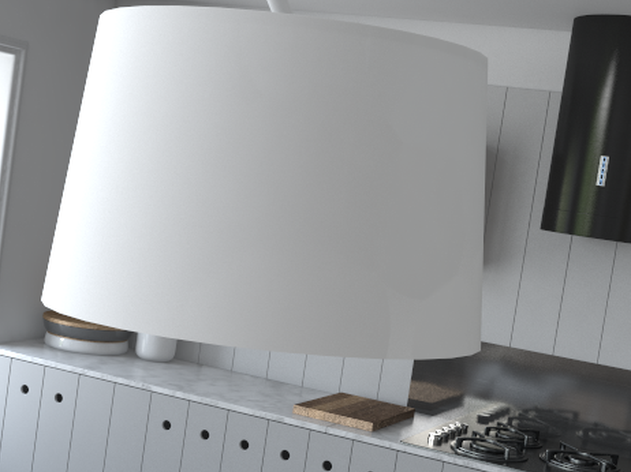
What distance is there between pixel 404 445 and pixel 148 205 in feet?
9.27

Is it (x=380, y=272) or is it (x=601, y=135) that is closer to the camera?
(x=380, y=272)

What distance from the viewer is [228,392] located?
4226 mm

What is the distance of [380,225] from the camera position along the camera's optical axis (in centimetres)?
106

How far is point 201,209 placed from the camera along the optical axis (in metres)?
1.04

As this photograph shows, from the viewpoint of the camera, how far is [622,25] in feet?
12.0

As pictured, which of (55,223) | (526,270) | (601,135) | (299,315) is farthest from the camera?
(55,223)

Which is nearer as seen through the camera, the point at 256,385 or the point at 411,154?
the point at 411,154

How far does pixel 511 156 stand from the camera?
422 cm

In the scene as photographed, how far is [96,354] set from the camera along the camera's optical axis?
459cm

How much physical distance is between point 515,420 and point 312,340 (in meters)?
3.29

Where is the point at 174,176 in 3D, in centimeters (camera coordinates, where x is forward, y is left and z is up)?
(105, 12, 5)

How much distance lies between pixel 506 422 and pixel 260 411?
88cm

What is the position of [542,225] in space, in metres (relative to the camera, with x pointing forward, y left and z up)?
(3.85, -0.72, 0.03)

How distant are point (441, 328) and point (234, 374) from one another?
11.6 ft

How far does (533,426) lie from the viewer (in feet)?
13.7

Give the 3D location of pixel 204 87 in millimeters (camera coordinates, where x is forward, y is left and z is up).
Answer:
(1049, 97, 128)

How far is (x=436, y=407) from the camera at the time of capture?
4.32 meters

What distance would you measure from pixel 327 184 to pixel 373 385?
3.44 metres

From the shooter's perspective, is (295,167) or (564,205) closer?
(295,167)

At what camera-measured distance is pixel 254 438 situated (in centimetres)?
398

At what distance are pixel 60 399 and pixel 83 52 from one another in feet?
4.67

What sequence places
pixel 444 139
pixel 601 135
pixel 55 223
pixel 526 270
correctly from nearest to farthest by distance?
pixel 444 139, pixel 601 135, pixel 526 270, pixel 55 223
